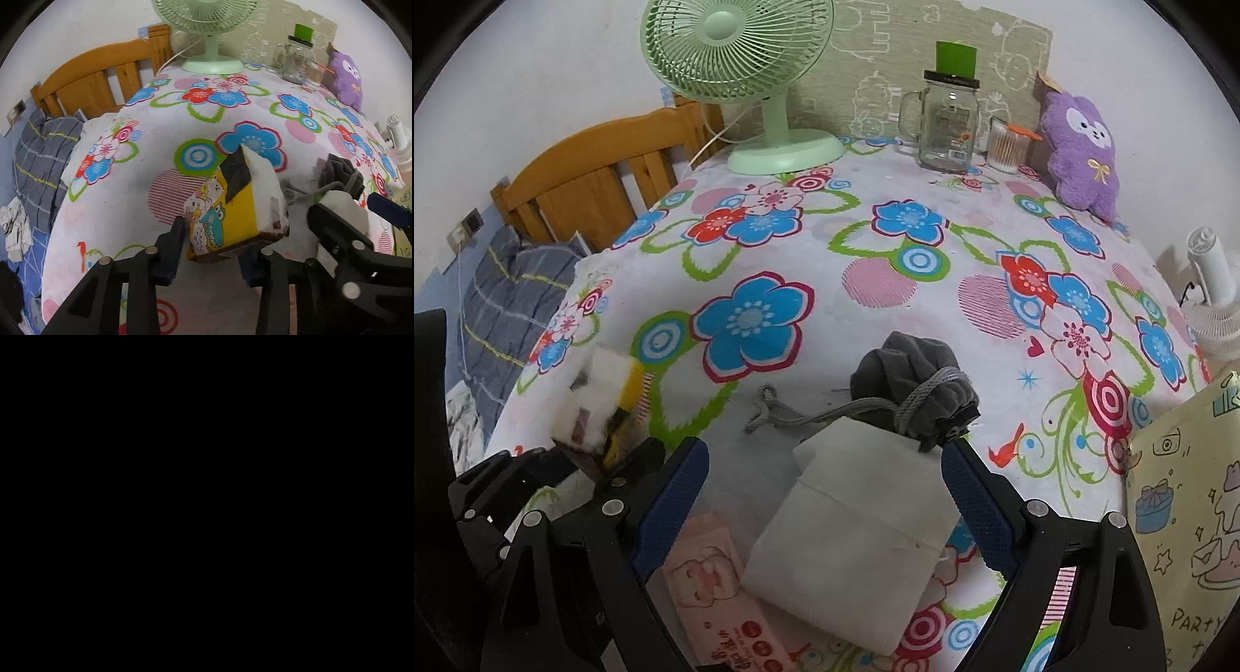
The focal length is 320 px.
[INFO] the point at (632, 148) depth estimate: 45.8 centimetres
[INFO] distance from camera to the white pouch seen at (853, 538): 10.6 centimetres
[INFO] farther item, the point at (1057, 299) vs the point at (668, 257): the point at (668, 257)
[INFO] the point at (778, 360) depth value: 18.7 centimetres
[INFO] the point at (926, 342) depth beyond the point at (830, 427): 2.2 centimetres
